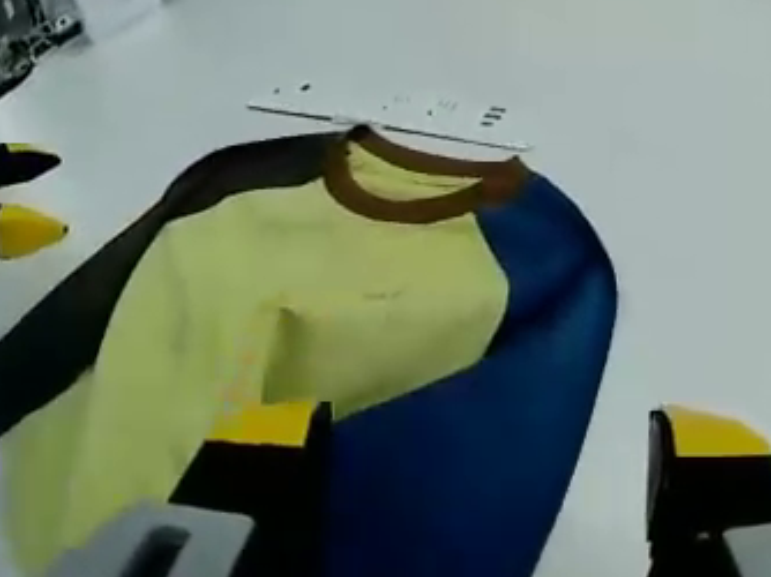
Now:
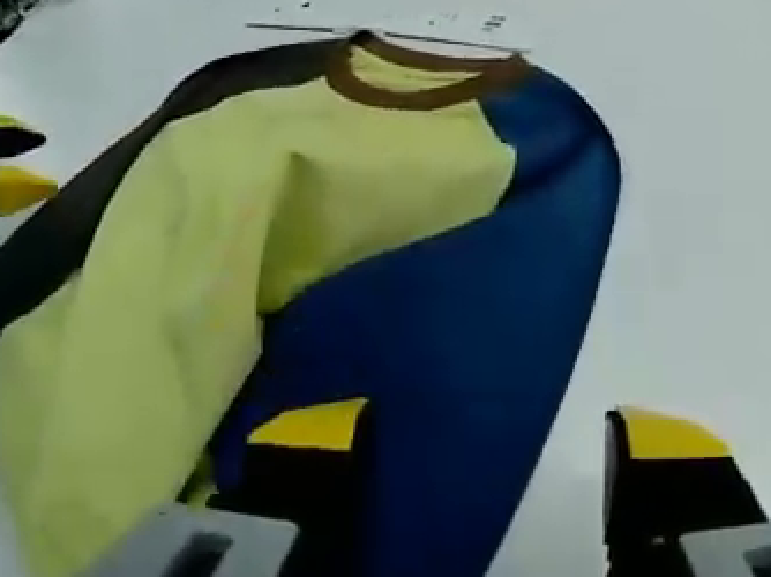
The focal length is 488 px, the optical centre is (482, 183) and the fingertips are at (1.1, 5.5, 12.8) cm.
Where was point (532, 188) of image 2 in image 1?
[527, 324]
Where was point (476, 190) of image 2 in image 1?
[469, 329]
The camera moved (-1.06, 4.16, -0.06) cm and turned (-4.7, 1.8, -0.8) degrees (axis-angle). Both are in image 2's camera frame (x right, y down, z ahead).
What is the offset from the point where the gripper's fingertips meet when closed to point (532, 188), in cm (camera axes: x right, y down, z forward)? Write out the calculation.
Same point in image 1: (527, 324)
Lens distortion: small
Without the rotation = (527, 324) rotated by (4.7, -1.8, 0.8) degrees = (509, 282)
Shift in y = 282 − 188 = 94 px
Pixels from centre = 282 − 183 = 99 px
Depth = (focal length × move down − pixels from centre × move ahead) ÷ shift = (488 × 4.16 − 99 × (-0.06)) ÷ 94 = (2030.08 − (-5.94)) ÷ 94 = 2036.02 ÷ 94 = 21.7 cm
Right of the camera = (x − centre x) × depth ÷ focal length = (532 − 482) × 21.7 ÷ 488 = 2.2 cm
Down from the camera = (y − centre y) × depth ÷ focal length = (188 − 183) × 21.7 ÷ 488 = 0.2 cm
Offset = (right, down, depth) − fingertips = (2.2, 0.2, 21.7) − (1.1, 5.5, 12.8) = (1.1, -5.3, 8.9) cm
Would closing now pinch that exact spot? no
